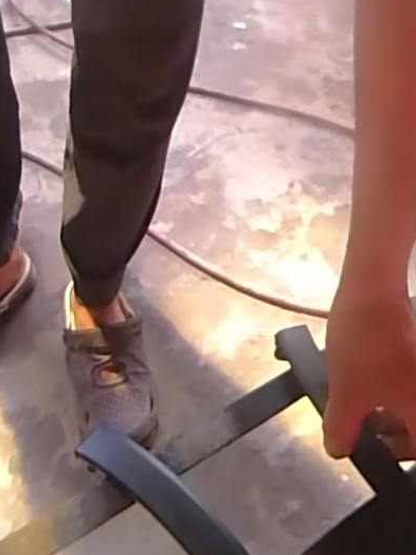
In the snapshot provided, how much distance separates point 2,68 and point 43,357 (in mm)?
404

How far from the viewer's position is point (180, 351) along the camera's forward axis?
869 millimetres

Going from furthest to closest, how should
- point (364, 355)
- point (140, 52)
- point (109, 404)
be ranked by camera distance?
point (109, 404)
point (140, 52)
point (364, 355)

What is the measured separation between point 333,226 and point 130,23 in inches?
24.38

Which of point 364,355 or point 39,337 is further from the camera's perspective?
point 39,337

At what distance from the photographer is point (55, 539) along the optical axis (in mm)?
406

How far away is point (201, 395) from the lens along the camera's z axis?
84.2 centimetres

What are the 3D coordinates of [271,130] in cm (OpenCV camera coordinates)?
(12.4, -29.3, 116.2)

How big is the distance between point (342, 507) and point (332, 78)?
877 millimetres

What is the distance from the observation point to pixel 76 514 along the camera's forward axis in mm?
417

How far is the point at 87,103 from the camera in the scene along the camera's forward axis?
585 mm

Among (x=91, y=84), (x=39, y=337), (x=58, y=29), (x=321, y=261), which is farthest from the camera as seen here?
(x=58, y=29)

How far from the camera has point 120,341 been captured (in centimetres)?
79.8

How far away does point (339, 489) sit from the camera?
0.802m

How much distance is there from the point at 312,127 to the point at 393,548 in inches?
34.89

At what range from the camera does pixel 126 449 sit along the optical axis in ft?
1.417

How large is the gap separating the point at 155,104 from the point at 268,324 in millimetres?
470

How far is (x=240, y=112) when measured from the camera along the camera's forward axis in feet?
3.854

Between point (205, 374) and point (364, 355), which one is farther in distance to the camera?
point (205, 374)

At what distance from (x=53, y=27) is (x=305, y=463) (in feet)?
3.328

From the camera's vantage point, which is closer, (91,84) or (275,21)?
(91,84)

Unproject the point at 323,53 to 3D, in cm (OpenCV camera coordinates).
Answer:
(26.0, -51.1, 132.0)

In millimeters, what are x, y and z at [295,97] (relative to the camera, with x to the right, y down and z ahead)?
(183, -380, 1228)
